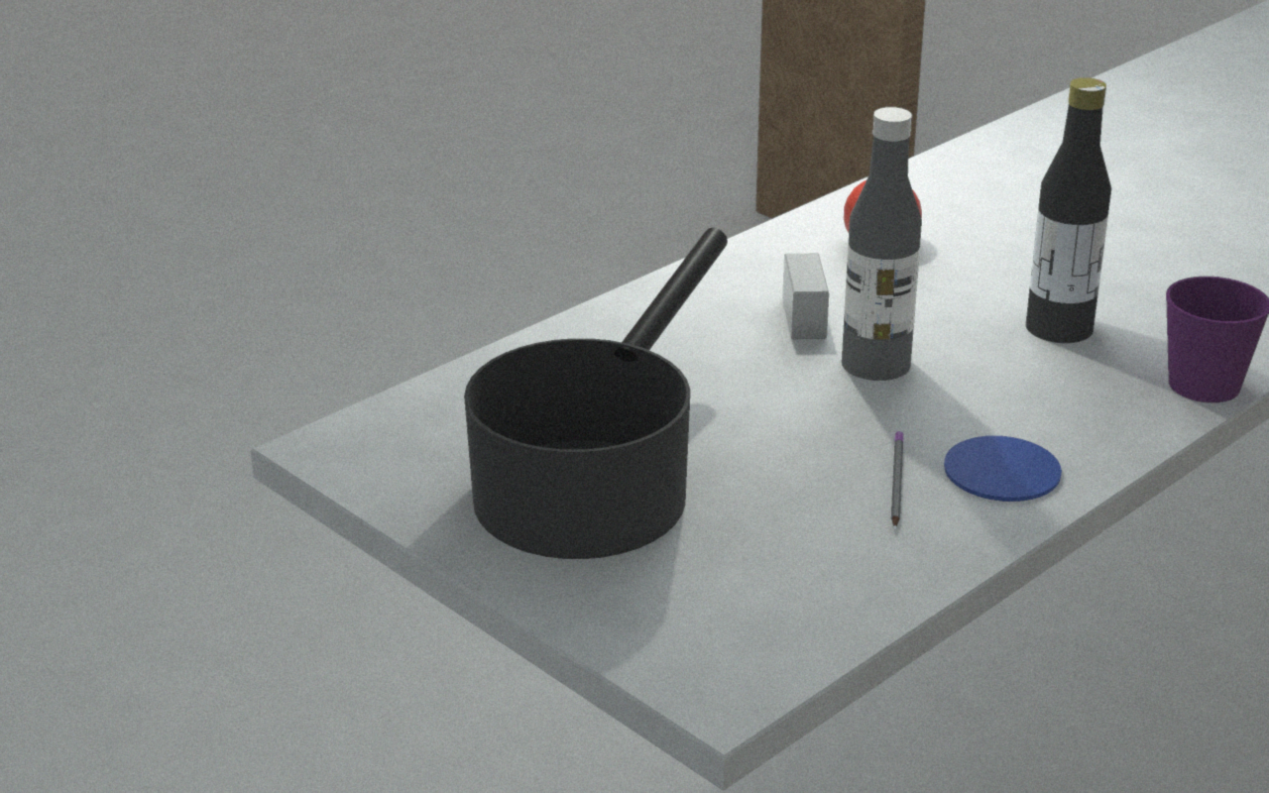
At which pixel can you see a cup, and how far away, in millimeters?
(1212,335), 1621 millimeters

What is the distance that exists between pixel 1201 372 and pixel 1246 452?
4.250 ft

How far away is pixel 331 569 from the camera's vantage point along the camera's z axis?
2624 millimetres

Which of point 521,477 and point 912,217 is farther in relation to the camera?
point 912,217

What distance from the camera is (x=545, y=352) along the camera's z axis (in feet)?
5.13

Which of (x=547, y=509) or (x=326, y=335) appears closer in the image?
(x=547, y=509)

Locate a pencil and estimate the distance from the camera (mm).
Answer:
(897, 479), 1551 mm

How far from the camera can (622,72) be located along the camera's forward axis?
4182 mm

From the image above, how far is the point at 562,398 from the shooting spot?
62.48 inches

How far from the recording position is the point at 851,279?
5.474 feet

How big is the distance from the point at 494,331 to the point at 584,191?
55.7cm

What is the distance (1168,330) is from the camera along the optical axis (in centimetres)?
166.1

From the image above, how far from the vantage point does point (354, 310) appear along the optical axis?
3.26m

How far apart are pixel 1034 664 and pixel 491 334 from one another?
3.671 feet

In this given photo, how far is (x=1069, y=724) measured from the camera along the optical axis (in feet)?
7.70

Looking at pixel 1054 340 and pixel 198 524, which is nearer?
pixel 1054 340

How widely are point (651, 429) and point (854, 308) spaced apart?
223 mm

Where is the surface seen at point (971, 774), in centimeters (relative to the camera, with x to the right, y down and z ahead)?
(38.4, 43.2, 227.1)

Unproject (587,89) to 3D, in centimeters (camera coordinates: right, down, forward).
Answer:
(-9.7, -63.3, 409.9)
